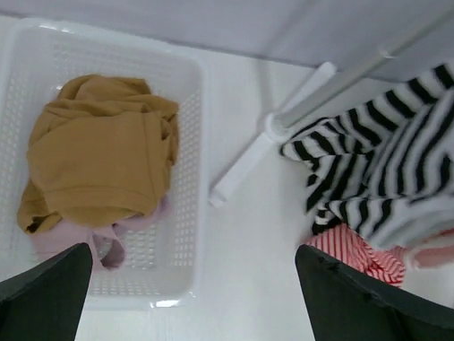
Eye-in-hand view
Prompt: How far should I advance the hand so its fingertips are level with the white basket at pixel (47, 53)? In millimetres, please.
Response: 379 mm

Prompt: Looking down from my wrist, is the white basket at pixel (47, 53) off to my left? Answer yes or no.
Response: yes

